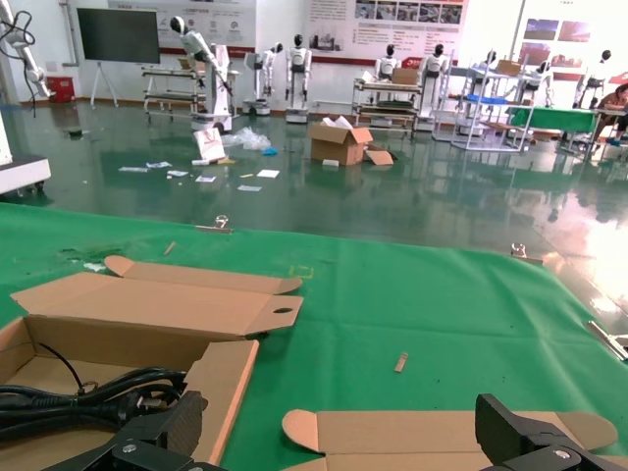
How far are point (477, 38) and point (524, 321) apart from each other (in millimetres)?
5785

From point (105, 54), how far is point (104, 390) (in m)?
6.605

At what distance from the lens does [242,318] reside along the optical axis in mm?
447

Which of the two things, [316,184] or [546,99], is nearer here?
[316,184]

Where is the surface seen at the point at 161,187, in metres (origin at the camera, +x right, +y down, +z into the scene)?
(-1.305, -0.423, 3.235)

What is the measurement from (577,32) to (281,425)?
21.028 ft

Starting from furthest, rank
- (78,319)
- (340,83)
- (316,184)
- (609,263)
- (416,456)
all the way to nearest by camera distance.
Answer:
(340,83) → (316,184) → (609,263) → (78,319) → (416,456)

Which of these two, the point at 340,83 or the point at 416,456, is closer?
the point at 416,456

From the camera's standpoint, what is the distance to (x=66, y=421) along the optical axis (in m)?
0.332

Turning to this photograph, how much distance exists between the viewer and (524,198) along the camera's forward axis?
3472 millimetres

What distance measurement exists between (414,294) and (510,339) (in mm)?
144

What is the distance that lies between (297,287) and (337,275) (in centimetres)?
8.2

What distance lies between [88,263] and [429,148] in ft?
15.832

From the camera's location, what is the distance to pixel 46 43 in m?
5.379

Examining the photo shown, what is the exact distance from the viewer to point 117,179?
10.938 ft

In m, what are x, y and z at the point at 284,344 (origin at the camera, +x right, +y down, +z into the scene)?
(-0.039, 0.129, 0.465)

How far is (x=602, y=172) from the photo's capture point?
4397 millimetres

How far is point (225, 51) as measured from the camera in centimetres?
474.0

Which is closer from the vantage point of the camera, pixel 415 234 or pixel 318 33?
pixel 415 234

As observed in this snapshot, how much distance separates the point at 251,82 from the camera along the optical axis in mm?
5710

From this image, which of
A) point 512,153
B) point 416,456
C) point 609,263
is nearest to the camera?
point 416,456

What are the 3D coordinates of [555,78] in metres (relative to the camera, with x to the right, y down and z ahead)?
(3.231, -2.144, 5.123)

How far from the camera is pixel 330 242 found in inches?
29.01
